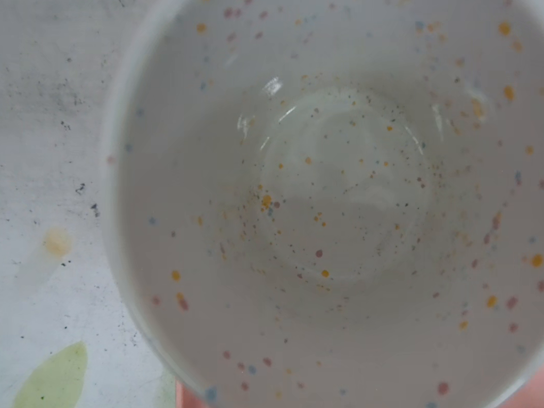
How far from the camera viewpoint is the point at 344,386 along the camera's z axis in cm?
7.4

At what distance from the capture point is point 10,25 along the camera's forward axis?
176mm

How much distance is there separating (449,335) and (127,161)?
0.250ft

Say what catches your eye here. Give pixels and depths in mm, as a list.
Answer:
- speckled cup [352, 191]: 143 mm

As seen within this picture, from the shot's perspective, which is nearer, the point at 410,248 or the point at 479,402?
the point at 479,402

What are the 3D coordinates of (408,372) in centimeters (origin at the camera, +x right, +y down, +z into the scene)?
(3.1, 3.6, 7.3)

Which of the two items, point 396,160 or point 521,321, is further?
point 396,160

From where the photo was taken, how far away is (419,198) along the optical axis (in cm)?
13.7

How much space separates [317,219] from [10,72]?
0.15 m

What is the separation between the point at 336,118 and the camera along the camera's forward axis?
14.1 cm

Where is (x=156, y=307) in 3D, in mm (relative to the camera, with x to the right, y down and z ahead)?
(-20, 18, 67)

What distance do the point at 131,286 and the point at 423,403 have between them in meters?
0.06

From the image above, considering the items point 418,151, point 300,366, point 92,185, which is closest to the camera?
point 300,366

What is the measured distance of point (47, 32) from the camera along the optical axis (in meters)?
0.17

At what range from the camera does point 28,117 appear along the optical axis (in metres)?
0.18

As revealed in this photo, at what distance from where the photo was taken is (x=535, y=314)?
0.06 metres

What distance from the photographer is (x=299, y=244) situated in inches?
5.79

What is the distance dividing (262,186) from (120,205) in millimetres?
84
